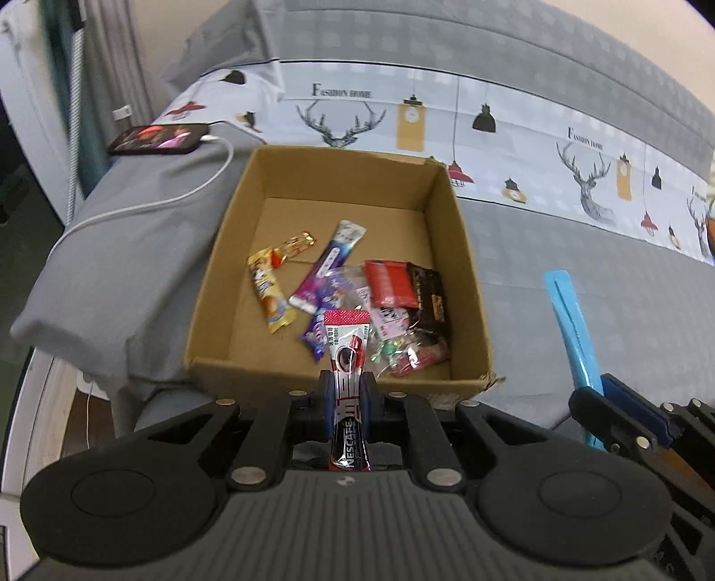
| open cardboard box position in the image | (x=464, y=250) |
| direct distance the spot at (x=304, y=334)–the grey cover at pixel (x=559, y=233) | 0.54 m |
| deer-print sheet (x, y) | (x=515, y=147) |
| pixel of the phone | (x=157, y=138) |
